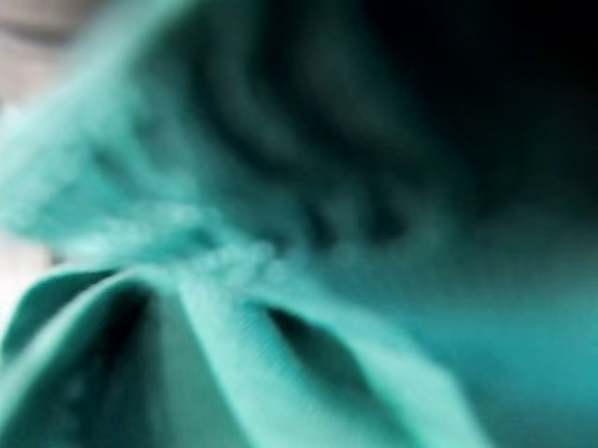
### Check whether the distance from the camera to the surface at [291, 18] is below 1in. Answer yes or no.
No

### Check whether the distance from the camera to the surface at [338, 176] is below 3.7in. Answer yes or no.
Yes

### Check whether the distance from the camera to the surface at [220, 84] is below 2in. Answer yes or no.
No

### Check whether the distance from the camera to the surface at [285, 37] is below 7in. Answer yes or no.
Yes

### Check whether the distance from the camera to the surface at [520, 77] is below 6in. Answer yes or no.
Yes

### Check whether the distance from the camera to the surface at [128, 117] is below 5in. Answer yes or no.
Yes

